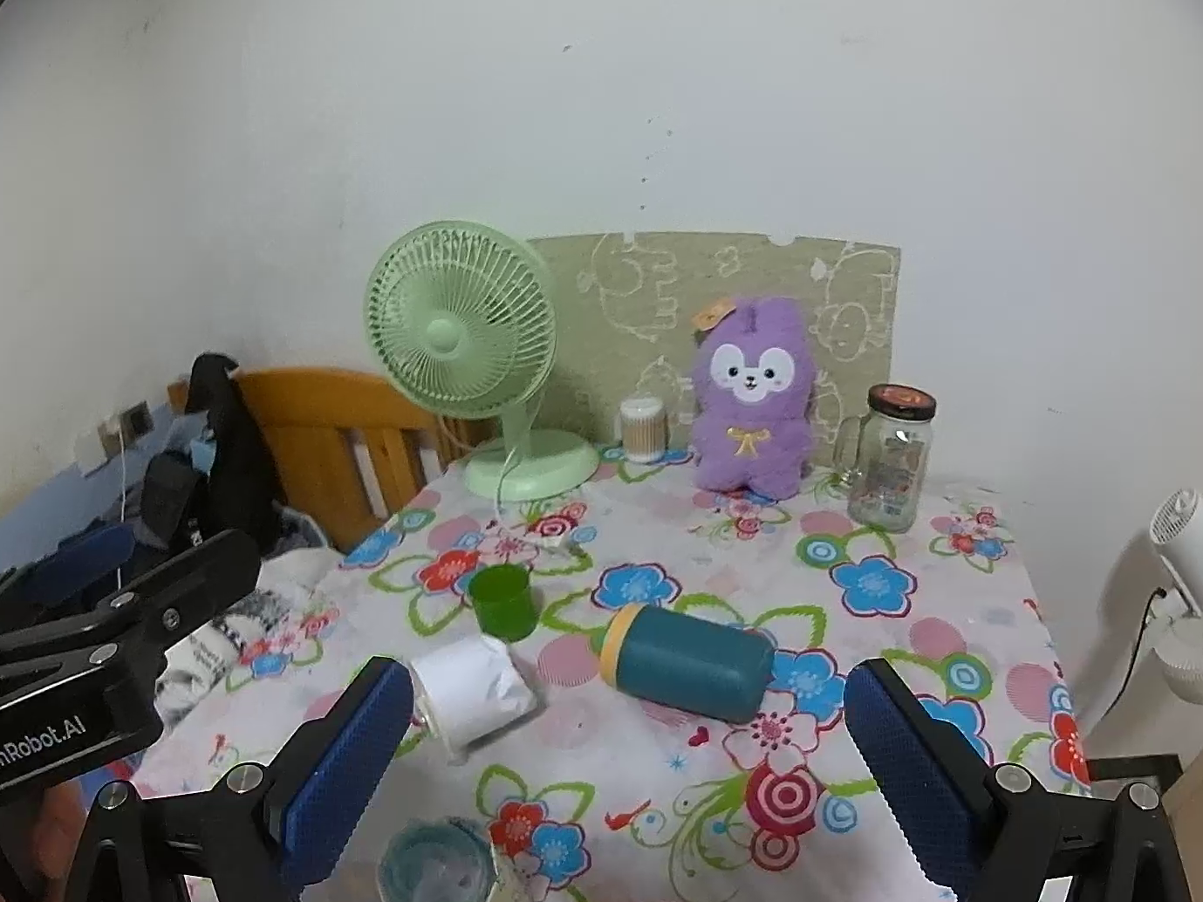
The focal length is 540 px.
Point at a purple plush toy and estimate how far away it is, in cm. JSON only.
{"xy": [755, 370], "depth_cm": 55.3}
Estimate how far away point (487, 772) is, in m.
0.318
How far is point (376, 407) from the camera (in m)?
0.784
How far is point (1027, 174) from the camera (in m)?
0.389
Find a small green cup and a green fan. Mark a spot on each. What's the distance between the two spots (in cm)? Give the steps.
Small green cup: pixel (502, 598), depth ≈ 43.6 cm
Green fan: pixel (459, 315), depth ≈ 47.0 cm
Offset in the image plane ≈ 26.5 cm
Depth offset = 47.0 − 43.6 = 3.4 cm
Straight-line distance = √(offset in the image plane² + depth offset²) = √(26.5² + 3.4²) = 26.7 cm
